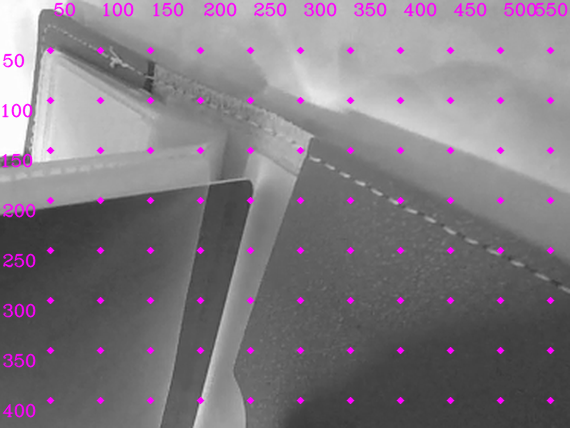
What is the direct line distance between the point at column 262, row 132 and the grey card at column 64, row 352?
about 0.047 m

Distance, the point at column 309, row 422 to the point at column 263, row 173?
about 0.041 m

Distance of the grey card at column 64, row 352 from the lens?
about 0.082 m

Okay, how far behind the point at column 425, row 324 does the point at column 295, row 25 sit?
about 0.025 m

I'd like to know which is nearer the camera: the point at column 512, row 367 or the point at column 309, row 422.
the point at column 512, row 367

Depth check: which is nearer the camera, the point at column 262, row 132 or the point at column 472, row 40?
the point at column 472, row 40

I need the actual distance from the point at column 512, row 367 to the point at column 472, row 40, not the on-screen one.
about 0.041 m

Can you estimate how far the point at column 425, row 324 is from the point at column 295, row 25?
about 0.053 m

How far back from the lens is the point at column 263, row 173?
about 0.101 m

